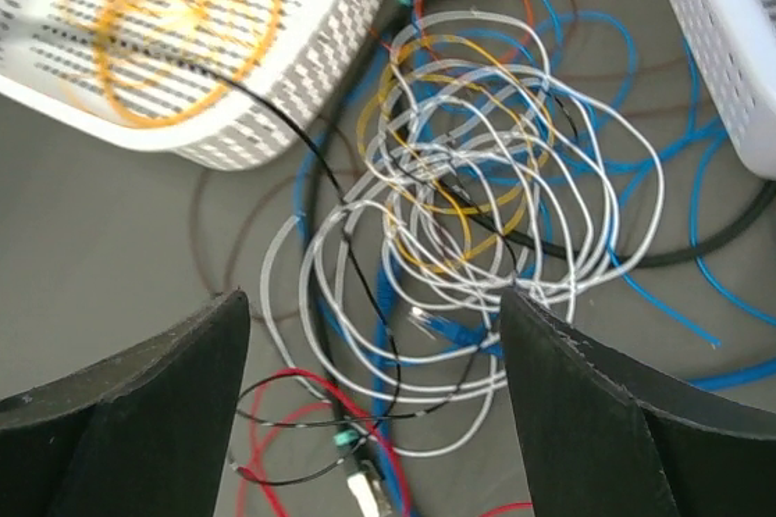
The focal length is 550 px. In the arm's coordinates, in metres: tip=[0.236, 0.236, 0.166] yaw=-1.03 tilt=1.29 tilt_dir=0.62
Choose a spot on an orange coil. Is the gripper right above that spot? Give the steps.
Orange coil: at (180, 17)
Where the gripper would land: (450, 380)
Error right in the picture ≈ -0.192 m
Error up in the picture ≈ 0.273 m
Picture right, in the arm's axes = (cos(yaw), sin(yaw)) = (cos(-1.03), sin(-1.03)) = (0.515, -0.857)
Picture up, in the arm's axes = (-sin(yaw), cos(yaw)) = (0.857, 0.515)
Move = error right × picture right + error up × picture up = -0.192 × (0.515, -0.857) + 0.273 × (0.857, 0.515) = (0.135, 0.305) m
Goal = tip + move = (0.236, 0.236) + (0.135, 0.305) = (0.371, 0.541) m
Distance to move = √(0.135² + 0.305²) = 0.334 m
Lined up (within 0.02 m)? 0.334 ≥ 0.02, so no
